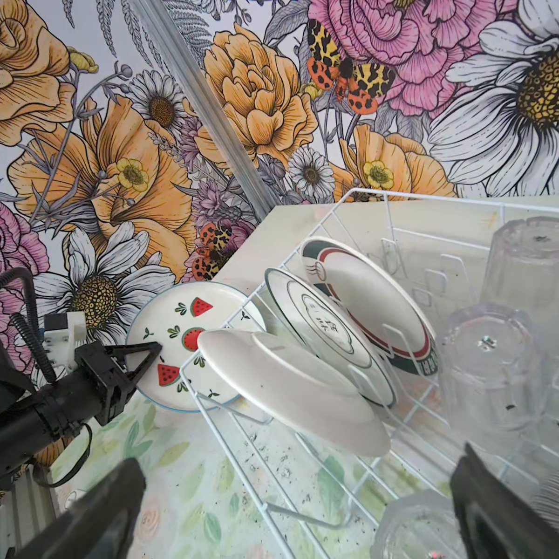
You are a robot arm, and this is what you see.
Give the up/down error between the gripper's forward axis and the dish rack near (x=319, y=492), measured in the wrist camera view.
A. down 22.4 cm B. up 22.4 cm
-> A.
What's the approach distance from the fingertips to the dish rack?
A. 4.2 cm B. 25.7 cm C. 14.1 cm D. 7.7 cm
-> C.
Relative to the gripper, is the dish rack on the left?
A. Yes B. No
-> B.
